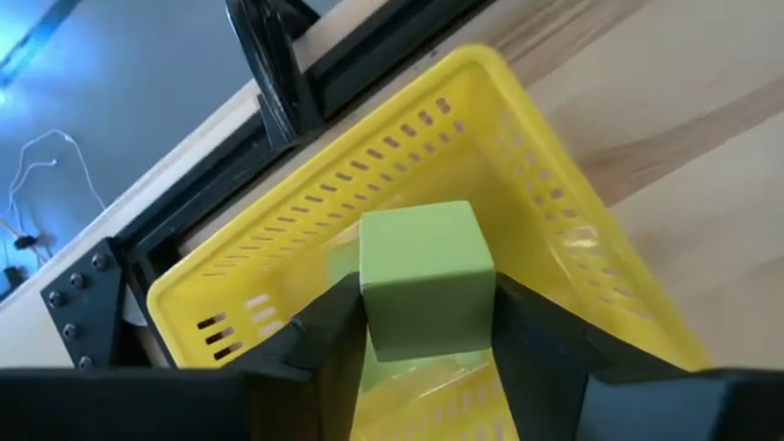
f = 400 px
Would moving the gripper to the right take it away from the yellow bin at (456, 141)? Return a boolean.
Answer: False
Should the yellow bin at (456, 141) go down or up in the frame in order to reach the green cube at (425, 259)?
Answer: Down
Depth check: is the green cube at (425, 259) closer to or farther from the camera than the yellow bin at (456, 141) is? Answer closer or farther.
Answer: Closer
